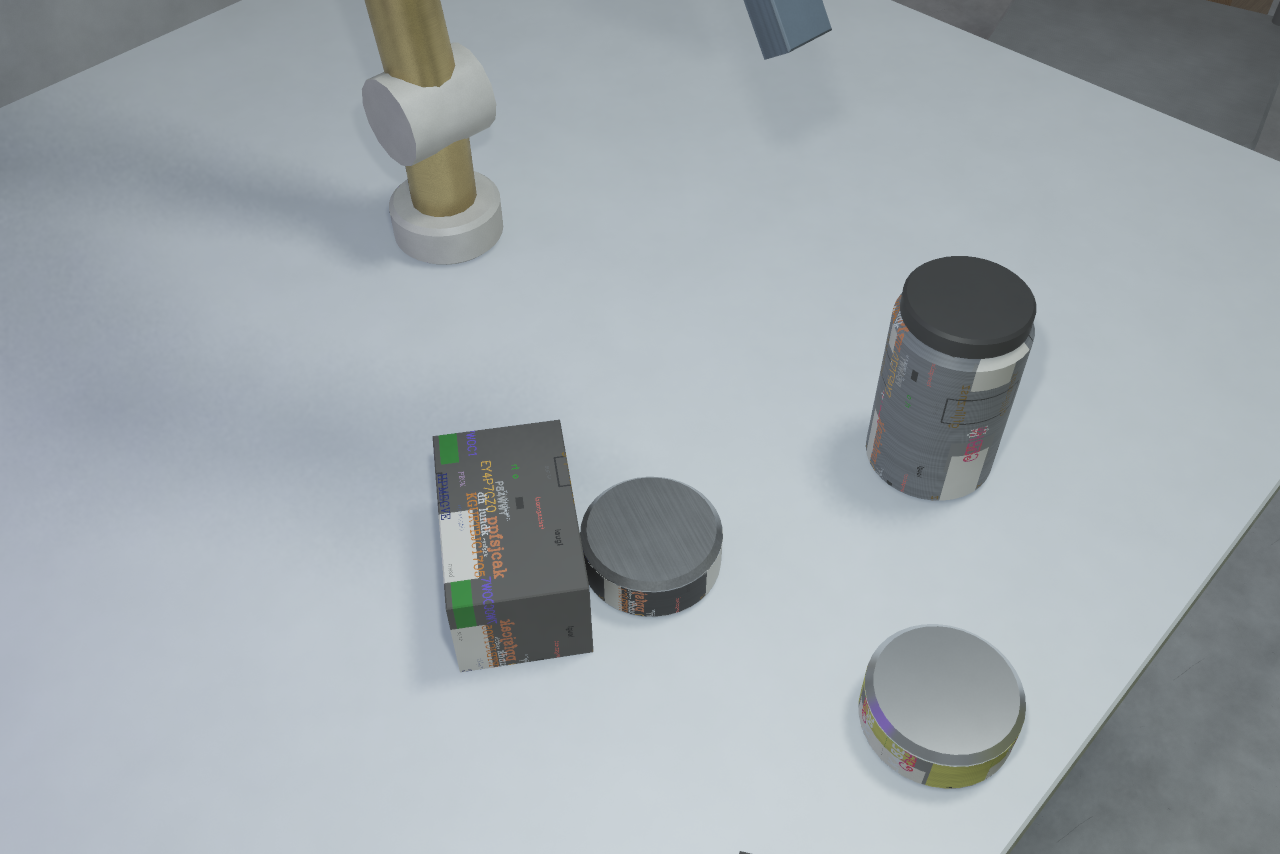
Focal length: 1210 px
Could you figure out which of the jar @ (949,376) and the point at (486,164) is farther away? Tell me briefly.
The point at (486,164), I'd say.
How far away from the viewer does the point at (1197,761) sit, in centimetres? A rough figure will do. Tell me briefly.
Roughly 161 centimetres.
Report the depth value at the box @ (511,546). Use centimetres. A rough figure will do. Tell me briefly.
About 67 centimetres from the camera.
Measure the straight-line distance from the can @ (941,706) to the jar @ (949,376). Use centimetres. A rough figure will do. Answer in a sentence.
It comes to 18 centimetres.
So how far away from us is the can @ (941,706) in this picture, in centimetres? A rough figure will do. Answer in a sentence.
I'd estimate 63 centimetres.
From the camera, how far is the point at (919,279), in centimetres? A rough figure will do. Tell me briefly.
Somewhere near 70 centimetres.
